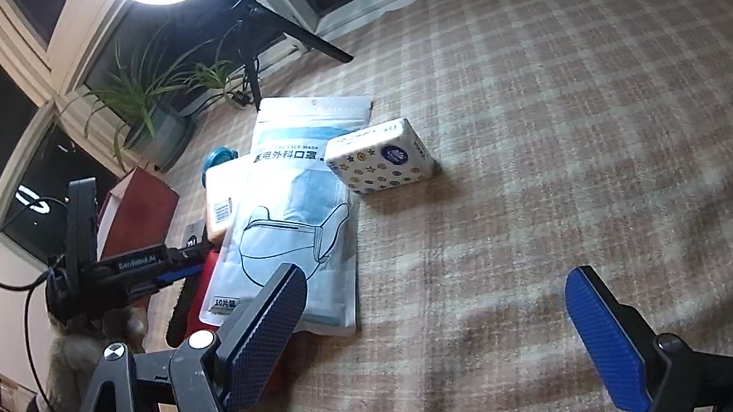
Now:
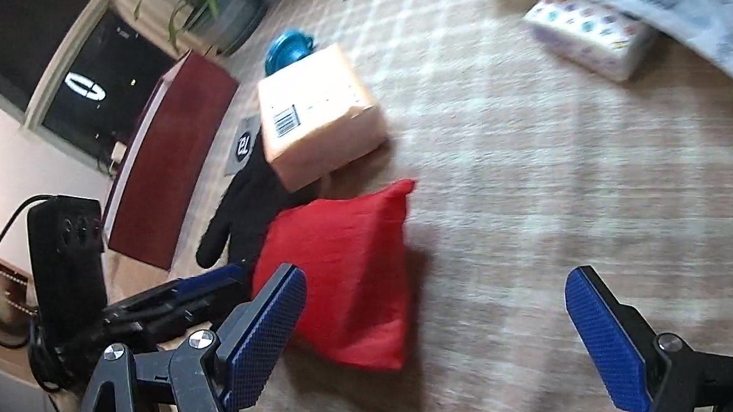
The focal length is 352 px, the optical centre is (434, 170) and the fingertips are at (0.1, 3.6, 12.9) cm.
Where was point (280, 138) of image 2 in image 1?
[218, 223]
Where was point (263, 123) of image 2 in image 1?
[208, 214]
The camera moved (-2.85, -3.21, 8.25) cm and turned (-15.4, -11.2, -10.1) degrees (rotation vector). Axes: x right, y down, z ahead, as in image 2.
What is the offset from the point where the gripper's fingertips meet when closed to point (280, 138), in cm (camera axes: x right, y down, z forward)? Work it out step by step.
Match in image 1: (218, 223)
Lens distortion: too large to triangulate
Estimated depth ≈ 22.6 cm
Right of the camera ≈ -10.6 cm
Down from the camera ≈ -2.2 cm
Offset = (right, down, depth) - fingertips = (-10.6, -2.2, 22.6) - (0.1, 3.6, 12.9) = (-10.7, -5.8, 9.7) cm
Is that point where the fingertips would close? no
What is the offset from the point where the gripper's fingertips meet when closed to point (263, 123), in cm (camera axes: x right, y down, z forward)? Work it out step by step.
Match in image 1: (208, 214)
Lens distortion: too large to triangulate
Estimated depth ≈ 24.3 cm
Right of the camera ≈ -13.0 cm
Down from the camera ≈ -3.5 cm
Offset = (right, down, depth) - fingertips = (-13.0, -3.5, 24.3) - (0.1, 3.6, 12.9) = (-13.1, -7.1, 11.4) cm
Is that point where the fingertips would close? no
